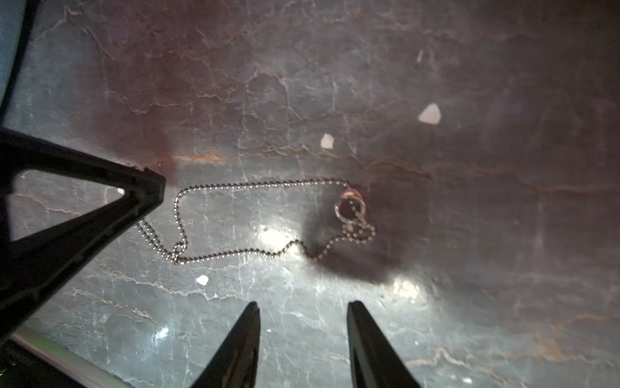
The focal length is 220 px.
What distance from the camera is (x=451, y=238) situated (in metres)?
0.11

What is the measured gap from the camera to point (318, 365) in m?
0.14

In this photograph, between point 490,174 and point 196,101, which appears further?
point 196,101

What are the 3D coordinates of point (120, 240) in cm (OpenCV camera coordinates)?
(-13.5, 3.1, 15.7)

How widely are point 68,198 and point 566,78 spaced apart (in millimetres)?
293

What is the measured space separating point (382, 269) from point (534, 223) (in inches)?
2.70

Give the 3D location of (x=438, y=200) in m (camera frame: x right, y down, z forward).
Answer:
(0.061, 0.002, 0.110)

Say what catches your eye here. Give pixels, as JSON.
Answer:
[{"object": "small ring", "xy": [349, 208]}, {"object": "necklace", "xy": [247, 185]}]

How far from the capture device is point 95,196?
15.5cm

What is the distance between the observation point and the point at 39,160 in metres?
0.07

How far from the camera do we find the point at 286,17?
10.9 centimetres

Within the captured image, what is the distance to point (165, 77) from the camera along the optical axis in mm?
128

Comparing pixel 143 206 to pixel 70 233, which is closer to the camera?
pixel 70 233

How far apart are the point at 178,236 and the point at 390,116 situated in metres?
0.14

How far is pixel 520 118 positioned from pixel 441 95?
0.107 ft

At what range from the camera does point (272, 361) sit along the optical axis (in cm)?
14.7

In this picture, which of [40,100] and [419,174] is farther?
[40,100]

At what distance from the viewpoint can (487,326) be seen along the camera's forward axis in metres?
0.12
